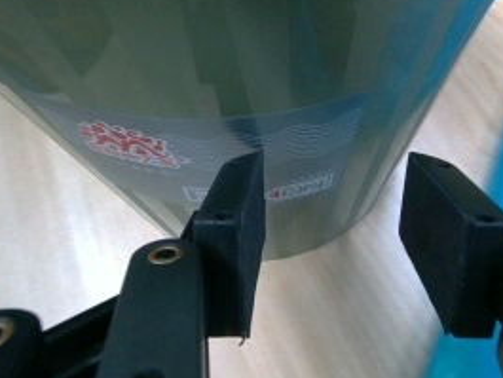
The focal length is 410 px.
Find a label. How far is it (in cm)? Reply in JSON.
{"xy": [162, 156], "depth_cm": 11.3}
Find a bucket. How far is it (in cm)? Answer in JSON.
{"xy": [186, 54], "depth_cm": 8.0}
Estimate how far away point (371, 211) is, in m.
0.221
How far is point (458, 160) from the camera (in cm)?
23.6
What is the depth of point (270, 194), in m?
0.135
